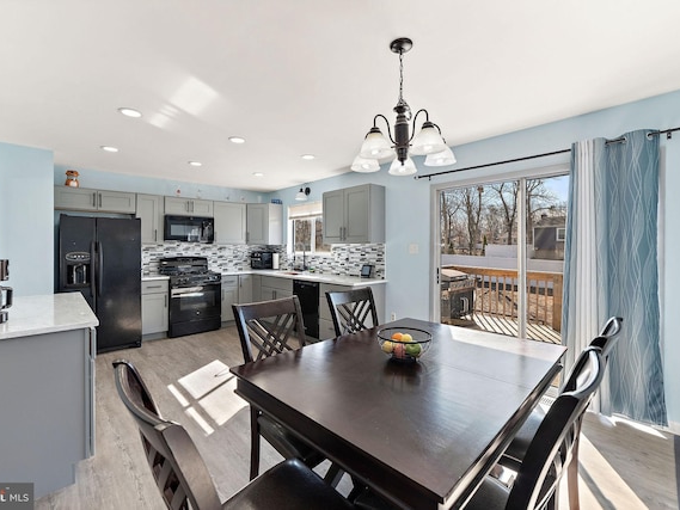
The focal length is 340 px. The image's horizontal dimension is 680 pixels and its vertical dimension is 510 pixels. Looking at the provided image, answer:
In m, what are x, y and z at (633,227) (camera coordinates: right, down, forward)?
(2.09, -0.20, 2.44)

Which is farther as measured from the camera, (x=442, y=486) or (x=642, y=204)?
(x=642, y=204)

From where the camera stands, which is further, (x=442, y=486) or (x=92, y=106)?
(x=92, y=106)

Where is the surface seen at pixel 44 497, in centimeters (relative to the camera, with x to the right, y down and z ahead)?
(-156, 128, 174)

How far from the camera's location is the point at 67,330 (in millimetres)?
1790

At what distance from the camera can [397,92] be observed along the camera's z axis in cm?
233

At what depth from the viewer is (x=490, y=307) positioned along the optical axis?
3513 millimetres

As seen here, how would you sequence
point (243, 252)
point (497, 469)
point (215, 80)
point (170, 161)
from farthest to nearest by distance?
point (243, 252) → point (170, 161) → point (215, 80) → point (497, 469)

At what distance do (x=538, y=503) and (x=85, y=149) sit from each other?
4620 millimetres

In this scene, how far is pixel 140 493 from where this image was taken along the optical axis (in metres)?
1.77

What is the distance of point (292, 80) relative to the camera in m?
2.18

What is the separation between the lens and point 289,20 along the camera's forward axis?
161cm

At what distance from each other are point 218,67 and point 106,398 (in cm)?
276

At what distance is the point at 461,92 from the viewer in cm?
235

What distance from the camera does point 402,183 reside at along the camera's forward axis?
13.3 ft

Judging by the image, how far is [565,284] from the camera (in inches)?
109

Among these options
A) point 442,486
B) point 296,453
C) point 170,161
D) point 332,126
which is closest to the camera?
point 442,486

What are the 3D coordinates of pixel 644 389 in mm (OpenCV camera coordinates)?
(2142, 951, 2413)

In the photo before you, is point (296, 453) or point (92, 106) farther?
point (92, 106)

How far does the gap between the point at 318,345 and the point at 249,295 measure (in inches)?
158

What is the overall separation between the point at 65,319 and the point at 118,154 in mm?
2600

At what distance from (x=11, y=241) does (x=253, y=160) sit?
2.62 meters

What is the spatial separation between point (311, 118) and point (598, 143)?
2.22 metres
